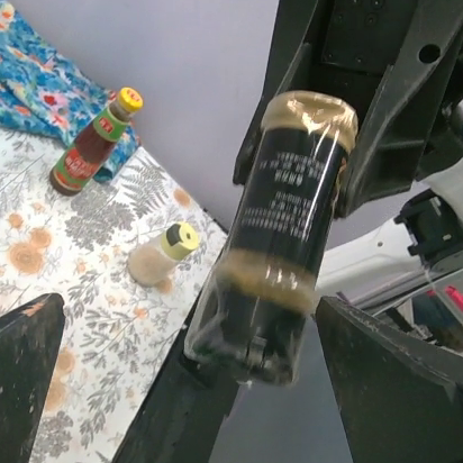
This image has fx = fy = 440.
Q1. Identify whether the black-capped spice jar located at x=259, y=301 is left or right of the gripper in the image.
A1. right

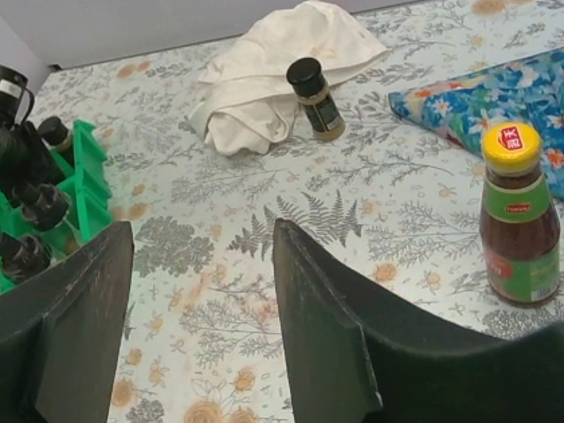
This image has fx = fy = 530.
Q2. Identify whether the yellow-capped bottle located at x=520, y=226 is left or right of the gripper in the image.
A2. right

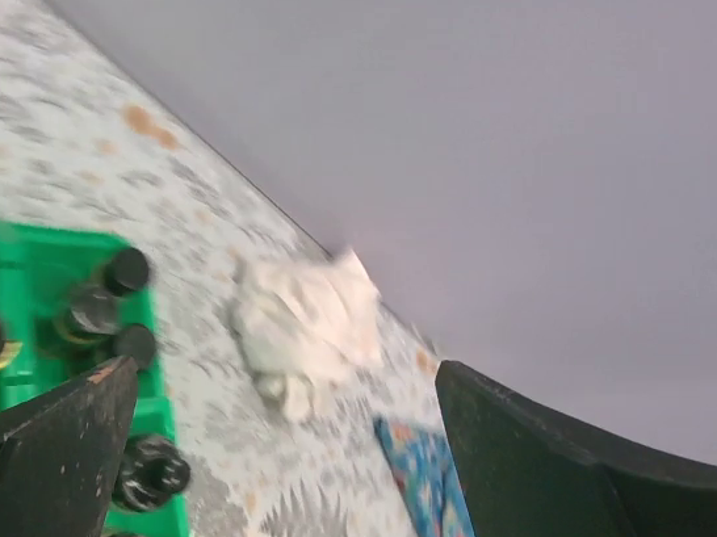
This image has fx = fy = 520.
Q3. Identify whether the green tray located at x=9, y=268 is left or right of the gripper in the image.
A3. left

